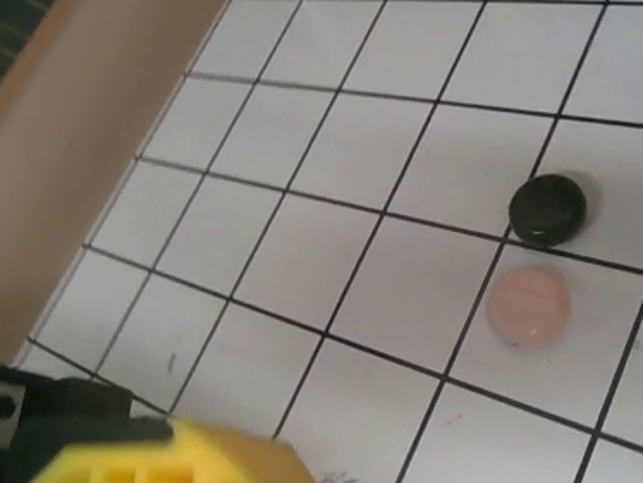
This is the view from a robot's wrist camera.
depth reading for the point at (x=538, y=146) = 46.4 cm
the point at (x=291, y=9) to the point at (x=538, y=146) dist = 32.4 cm
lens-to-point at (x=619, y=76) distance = 45.7 cm
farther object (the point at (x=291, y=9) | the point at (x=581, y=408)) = the point at (x=291, y=9)
